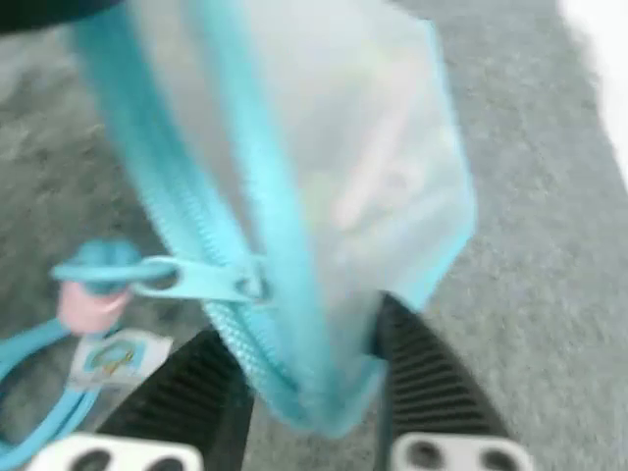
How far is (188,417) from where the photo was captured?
0.274 ft

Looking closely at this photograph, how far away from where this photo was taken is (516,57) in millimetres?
315

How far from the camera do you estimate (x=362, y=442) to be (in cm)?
22.5

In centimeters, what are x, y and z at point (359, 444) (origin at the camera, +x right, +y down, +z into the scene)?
(1.8, 10.5, 22.4)

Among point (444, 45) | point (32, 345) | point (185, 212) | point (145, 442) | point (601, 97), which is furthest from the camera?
point (601, 97)

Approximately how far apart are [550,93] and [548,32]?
4.8 centimetres

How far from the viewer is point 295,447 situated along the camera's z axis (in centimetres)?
20.9

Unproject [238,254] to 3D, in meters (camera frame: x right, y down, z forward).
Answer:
(-0.019, 0.004, 0.096)

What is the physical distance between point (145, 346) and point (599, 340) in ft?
1.01

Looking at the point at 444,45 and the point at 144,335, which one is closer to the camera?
the point at 144,335

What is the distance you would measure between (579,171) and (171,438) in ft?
1.14

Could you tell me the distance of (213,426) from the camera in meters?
0.08

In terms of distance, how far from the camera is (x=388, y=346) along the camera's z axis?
0.11m

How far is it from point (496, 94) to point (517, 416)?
0.687 ft

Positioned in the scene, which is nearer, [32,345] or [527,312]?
[32,345]

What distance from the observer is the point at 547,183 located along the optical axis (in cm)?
31.7

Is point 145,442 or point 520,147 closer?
point 145,442

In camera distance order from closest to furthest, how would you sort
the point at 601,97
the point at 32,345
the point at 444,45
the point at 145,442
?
the point at 145,442 → the point at 32,345 → the point at 444,45 → the point at 601,97

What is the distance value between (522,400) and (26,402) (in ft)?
0.88

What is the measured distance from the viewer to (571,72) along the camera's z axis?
13.52 inches

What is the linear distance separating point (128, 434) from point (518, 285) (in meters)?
0.27

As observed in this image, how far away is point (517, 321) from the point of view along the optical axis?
0.29m

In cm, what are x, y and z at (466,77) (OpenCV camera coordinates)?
(9.3, -10.4, 29.0)
